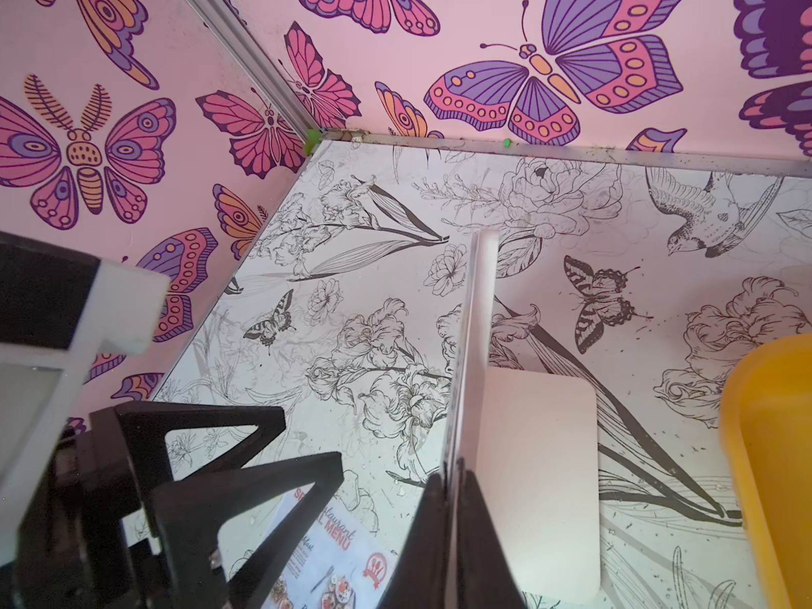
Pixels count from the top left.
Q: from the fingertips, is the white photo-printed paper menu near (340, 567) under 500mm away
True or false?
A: True.
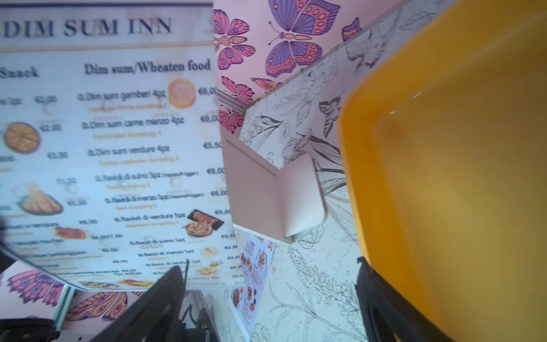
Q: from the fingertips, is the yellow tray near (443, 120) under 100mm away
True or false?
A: False.
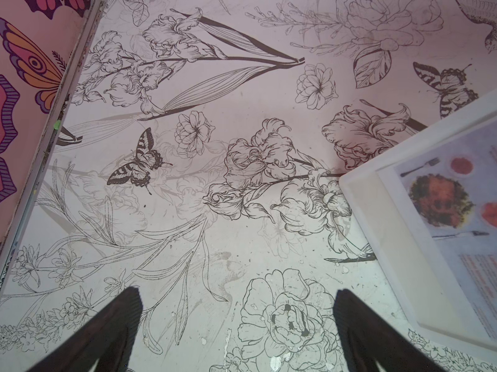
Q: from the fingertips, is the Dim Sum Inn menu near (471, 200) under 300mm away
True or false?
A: True.
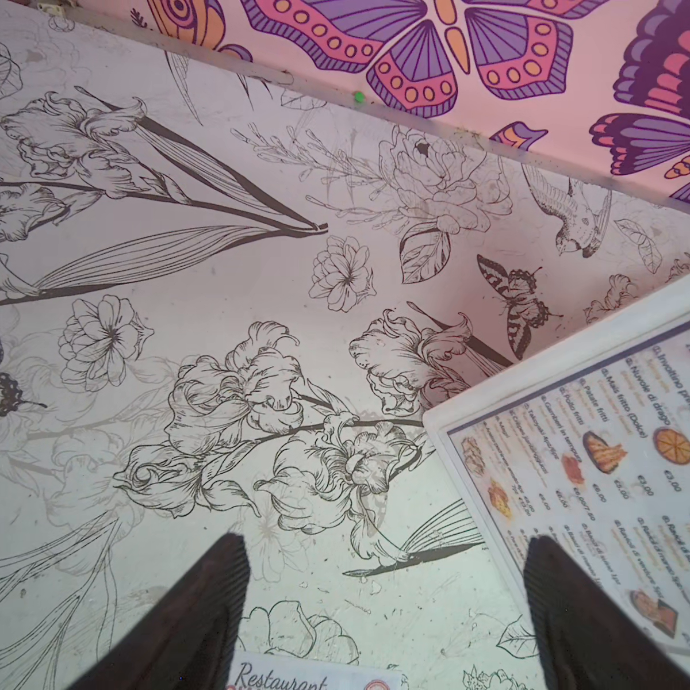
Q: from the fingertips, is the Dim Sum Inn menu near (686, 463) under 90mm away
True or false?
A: False.
